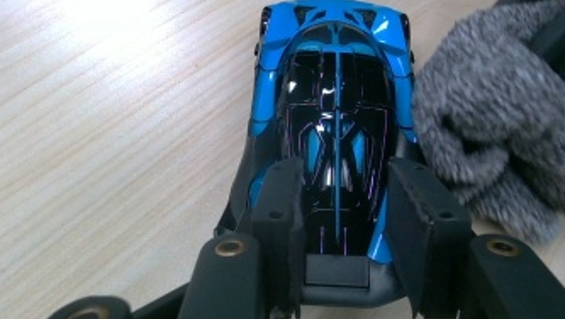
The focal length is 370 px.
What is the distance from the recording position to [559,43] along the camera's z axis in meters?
0.118

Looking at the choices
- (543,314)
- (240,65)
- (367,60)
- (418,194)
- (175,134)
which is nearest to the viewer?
(543,314)

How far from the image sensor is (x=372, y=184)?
96 millimetres

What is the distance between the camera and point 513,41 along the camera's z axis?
11.9cm

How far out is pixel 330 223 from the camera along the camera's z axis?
3.58 inches

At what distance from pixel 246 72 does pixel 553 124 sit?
5.06 inches

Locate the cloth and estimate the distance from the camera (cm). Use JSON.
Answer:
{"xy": [513, 141], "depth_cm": 11.6}

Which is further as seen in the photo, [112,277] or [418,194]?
[112,277]

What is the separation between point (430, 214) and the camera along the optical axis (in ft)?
0.228

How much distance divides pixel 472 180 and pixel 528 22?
0.205 feet

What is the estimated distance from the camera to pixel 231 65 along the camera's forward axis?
0.599 ft

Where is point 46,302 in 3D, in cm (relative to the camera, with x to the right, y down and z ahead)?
(-7.8, 4.8, 12.6)

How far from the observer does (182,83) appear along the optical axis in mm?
177

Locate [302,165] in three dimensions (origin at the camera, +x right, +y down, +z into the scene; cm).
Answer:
(0.6, 0.2, 9.6)

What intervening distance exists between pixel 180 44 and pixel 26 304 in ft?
0.422

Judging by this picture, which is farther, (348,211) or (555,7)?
(555,7)

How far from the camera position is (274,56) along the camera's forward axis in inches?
5.34

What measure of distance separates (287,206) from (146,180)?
0.091 meters
